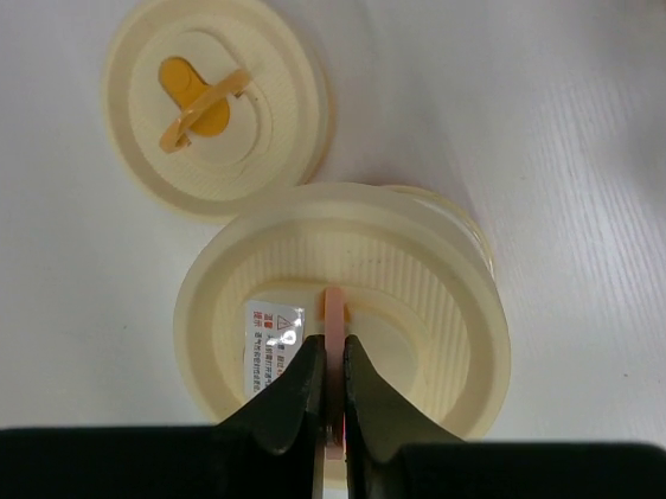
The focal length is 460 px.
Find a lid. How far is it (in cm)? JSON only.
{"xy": [217, 97], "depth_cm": 21.1}
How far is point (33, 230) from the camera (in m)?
0.340
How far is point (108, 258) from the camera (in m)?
0.337
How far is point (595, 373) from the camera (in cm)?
30.8
